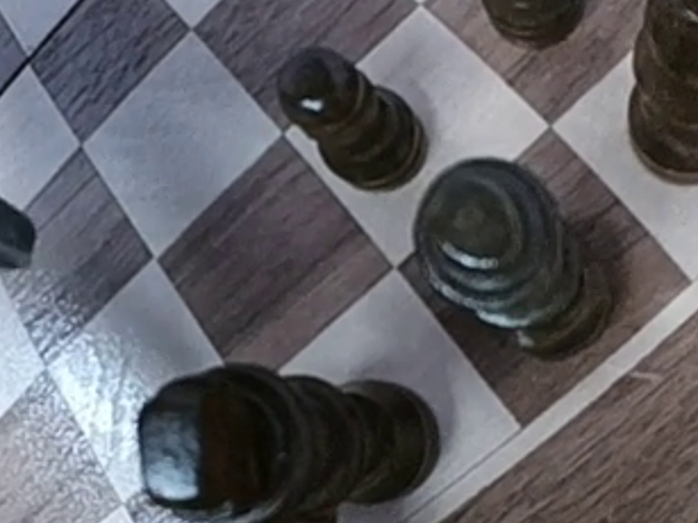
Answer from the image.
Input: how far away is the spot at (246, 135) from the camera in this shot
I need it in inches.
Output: 5.0in
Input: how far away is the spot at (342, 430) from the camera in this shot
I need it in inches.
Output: 3.0in
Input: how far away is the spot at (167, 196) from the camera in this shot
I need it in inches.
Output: 5.1in
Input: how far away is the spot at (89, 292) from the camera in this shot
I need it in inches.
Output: 5.2in
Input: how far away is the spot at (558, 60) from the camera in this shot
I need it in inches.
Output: 4.3in
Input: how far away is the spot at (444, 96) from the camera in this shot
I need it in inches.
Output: 4.5in
